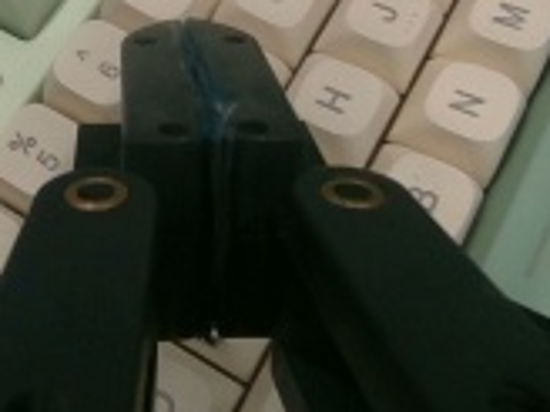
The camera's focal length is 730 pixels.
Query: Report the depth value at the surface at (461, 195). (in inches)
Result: About 4.7 inches
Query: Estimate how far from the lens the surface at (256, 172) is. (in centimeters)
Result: About 8.3 centimeters
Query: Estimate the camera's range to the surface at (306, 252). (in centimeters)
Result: About 7.6 centimeters
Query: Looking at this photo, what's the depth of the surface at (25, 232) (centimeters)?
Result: About 6.9 centimeters
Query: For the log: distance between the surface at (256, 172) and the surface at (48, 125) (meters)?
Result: About 0.050 meters
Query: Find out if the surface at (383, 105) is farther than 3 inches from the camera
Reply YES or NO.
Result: YES
